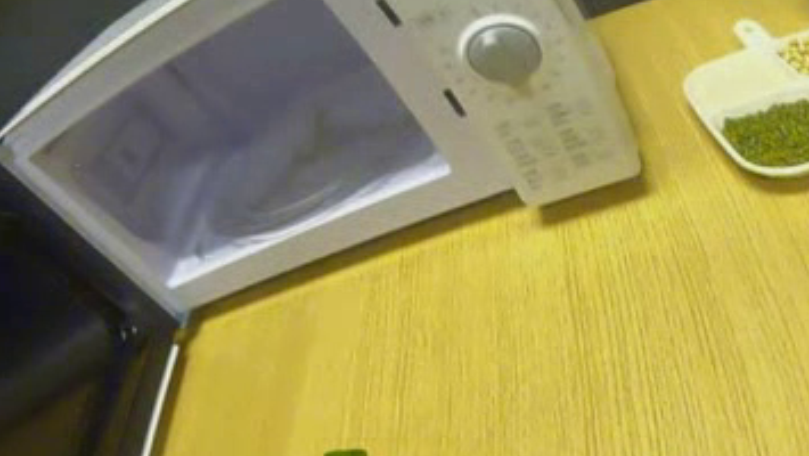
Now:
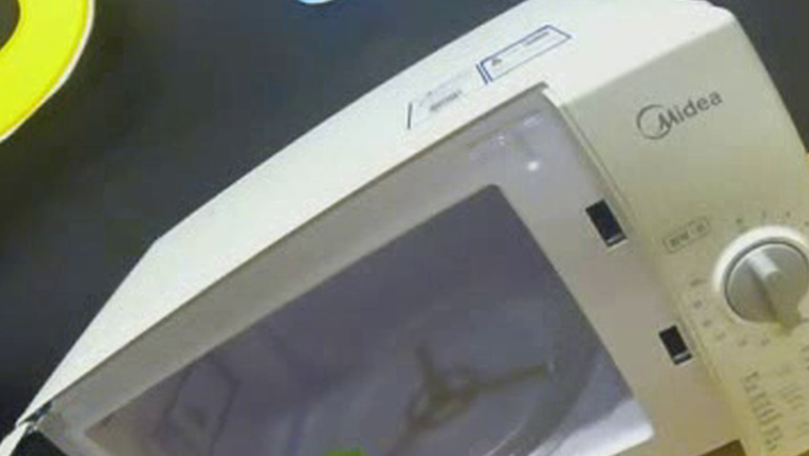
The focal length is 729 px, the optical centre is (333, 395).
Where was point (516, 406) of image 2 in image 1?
[365, 149]
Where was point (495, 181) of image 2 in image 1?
out of view
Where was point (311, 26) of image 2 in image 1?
out of view
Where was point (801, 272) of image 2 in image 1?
[528, 48]
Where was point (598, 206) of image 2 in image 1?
out of view
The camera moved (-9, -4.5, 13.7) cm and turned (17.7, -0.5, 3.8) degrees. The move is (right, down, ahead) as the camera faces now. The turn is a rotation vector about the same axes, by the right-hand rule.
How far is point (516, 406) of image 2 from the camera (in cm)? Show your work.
Same point in image 1: (365, 149)
Lens distortion: too large to triangulate
Depth ≈ 43.2 cm
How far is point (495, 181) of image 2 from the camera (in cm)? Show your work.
Same point in image 1: out of view, so can't triangulate
Depth ≈ 27.9 cm
